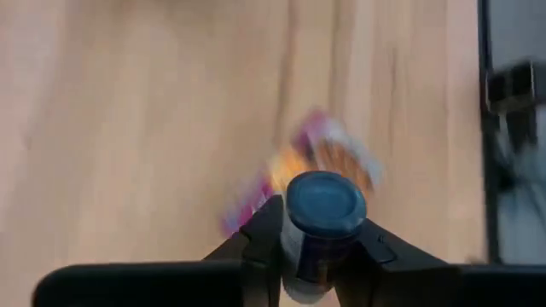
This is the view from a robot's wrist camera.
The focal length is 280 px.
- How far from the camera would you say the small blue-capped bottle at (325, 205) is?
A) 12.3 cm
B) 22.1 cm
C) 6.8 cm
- C)
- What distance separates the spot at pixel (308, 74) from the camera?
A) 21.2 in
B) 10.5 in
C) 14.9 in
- B)
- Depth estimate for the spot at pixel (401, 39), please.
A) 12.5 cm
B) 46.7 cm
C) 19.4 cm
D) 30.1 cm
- D)
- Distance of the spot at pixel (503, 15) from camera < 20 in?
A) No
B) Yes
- B)
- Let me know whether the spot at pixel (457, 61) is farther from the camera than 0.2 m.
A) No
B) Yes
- B)
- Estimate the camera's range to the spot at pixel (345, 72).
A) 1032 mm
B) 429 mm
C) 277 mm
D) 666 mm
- C)
